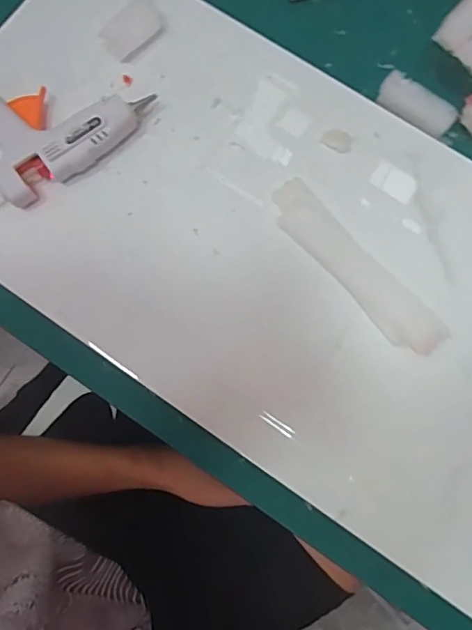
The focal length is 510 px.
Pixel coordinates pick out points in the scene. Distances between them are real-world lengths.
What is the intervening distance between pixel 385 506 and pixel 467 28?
1.164 ft

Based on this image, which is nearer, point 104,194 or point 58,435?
point 104,194

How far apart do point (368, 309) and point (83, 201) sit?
243 mm

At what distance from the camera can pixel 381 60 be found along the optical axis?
1.460 feet

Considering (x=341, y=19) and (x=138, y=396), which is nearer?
(x=138, y=396)

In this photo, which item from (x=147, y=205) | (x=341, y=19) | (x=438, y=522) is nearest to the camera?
(x=438, y=522)

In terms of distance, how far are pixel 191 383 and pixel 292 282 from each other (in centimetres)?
11.1

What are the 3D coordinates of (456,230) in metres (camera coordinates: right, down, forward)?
(0.177, -0.068, 0.407)

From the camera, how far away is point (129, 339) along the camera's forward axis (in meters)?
0.39

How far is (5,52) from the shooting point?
0.43 metres

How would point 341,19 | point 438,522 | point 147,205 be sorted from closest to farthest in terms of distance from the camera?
point 438,522
point 147,205
point 341,19

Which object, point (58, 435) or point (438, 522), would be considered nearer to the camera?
point (438, 522)

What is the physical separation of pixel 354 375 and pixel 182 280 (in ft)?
0.49

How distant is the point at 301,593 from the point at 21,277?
39.0 centimetres

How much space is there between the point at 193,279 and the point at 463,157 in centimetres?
24.4

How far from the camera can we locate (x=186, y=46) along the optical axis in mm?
432

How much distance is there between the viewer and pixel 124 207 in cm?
40.7

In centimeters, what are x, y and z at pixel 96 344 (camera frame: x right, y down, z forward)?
(-10.7, 2.3, 38.8)

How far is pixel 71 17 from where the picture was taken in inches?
17.01

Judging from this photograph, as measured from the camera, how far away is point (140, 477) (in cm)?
45.9

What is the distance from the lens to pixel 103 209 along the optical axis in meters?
0.41

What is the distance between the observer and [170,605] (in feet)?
1.64

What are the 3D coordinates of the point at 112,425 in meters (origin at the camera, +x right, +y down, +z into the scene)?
(-0.119, 0.106, 0.488)
